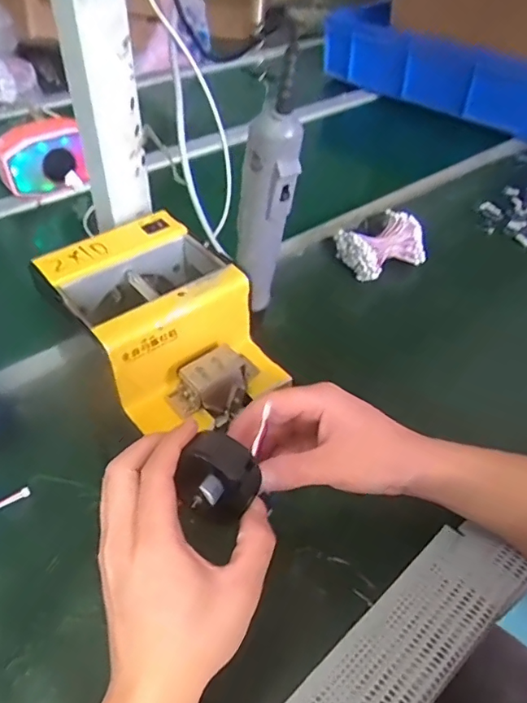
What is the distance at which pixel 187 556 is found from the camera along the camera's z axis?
0.270 metres

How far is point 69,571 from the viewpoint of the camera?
0.380m

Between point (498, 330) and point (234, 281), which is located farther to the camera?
point (498, 330)

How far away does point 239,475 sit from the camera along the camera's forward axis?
1.024 ft

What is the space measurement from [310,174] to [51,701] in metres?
1.345

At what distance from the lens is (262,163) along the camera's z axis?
0.337 m

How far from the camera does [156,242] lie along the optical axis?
0.435 m

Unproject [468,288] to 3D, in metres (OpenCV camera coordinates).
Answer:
(0.291, -0.089, 0.743)

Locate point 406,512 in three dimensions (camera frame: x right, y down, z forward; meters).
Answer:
(0.115, 0.129, 0.422)

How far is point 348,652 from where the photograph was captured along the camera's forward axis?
34.7cm

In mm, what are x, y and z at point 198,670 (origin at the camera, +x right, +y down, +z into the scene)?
(-32, 158, 259)

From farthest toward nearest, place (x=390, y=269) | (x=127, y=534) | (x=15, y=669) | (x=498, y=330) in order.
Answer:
(x=498, y=330) > (x=390, y=269) > (x=15, y=669) > (x=127, y=534)

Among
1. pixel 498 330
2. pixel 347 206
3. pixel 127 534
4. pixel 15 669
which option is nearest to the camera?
pixel 127 534

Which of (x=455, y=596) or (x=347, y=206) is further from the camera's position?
(x=347, y=206)

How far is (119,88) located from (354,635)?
0.436 meters

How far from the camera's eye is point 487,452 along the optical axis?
370 millimetres

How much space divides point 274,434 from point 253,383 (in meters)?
0.046

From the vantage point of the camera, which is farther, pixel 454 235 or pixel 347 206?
pixel 347 206

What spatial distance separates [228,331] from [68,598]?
8.84 inches

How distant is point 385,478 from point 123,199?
324 millimetres

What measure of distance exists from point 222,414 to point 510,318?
0.529 m

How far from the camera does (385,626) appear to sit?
359 mm

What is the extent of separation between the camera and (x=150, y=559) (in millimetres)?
265
